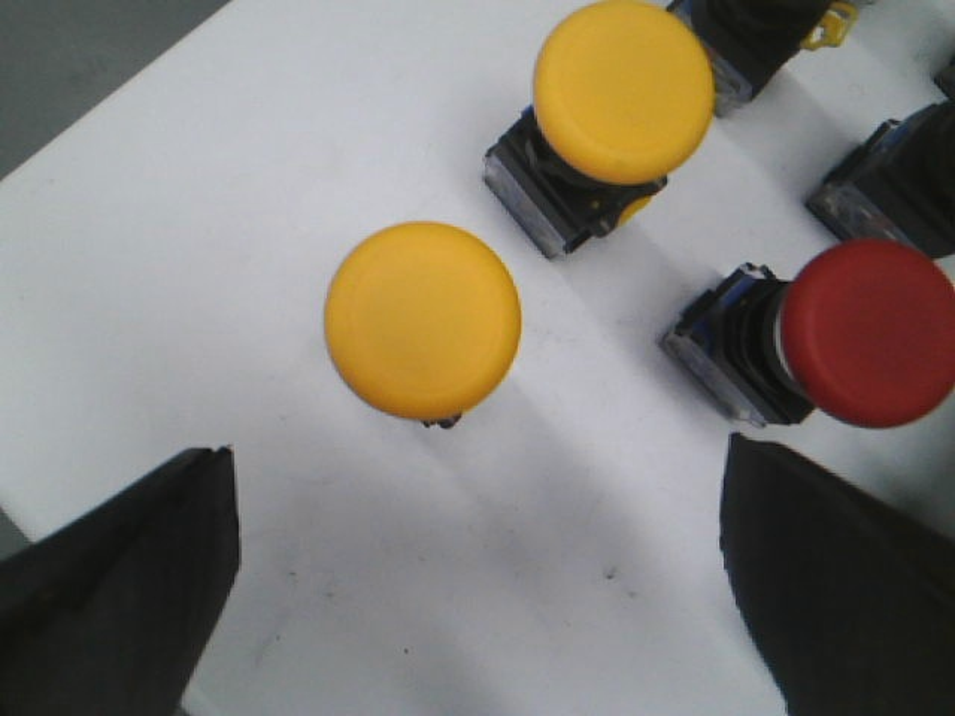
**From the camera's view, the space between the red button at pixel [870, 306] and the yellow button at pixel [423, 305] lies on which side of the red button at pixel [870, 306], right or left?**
Left.

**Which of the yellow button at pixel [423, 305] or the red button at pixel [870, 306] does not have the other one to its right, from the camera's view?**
The red button.

